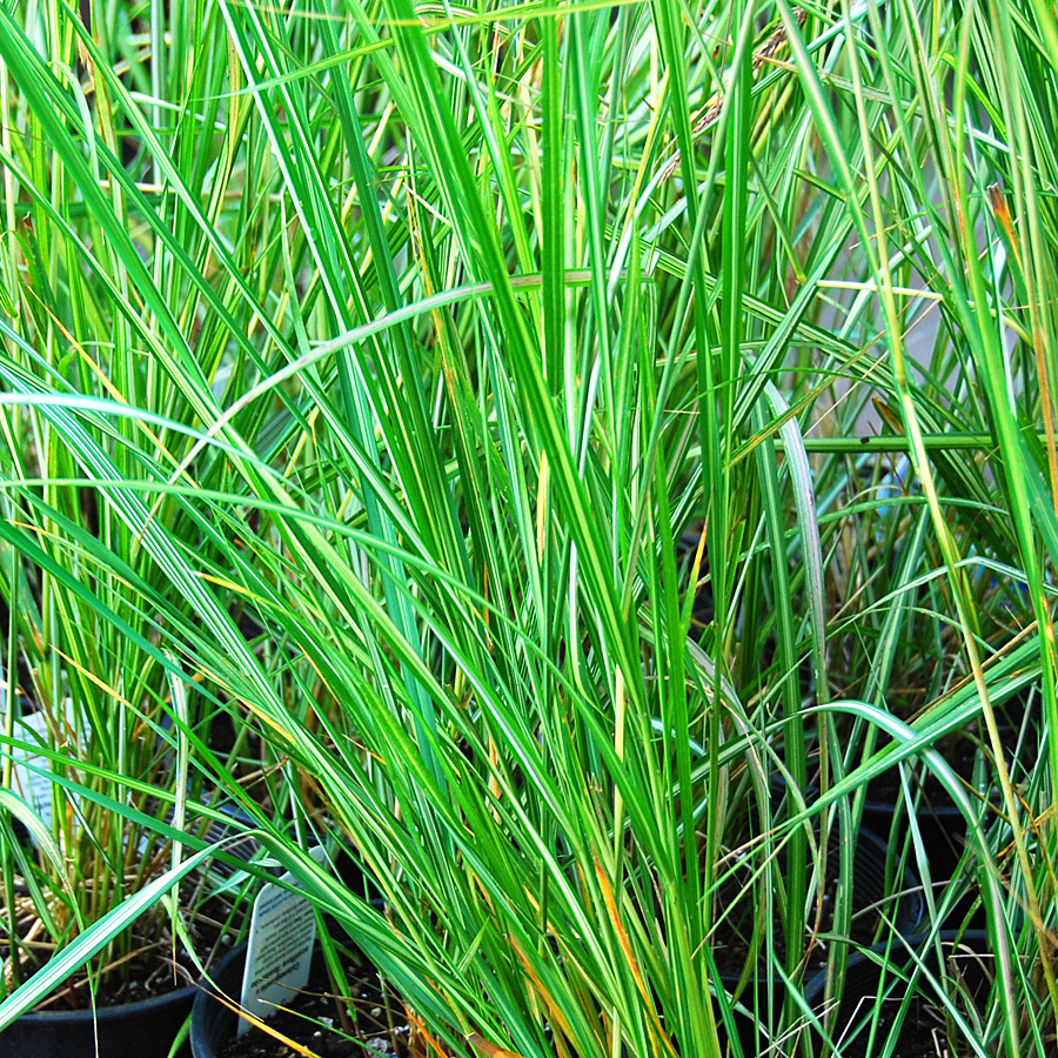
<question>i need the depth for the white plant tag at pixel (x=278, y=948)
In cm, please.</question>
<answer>75.5</answer>
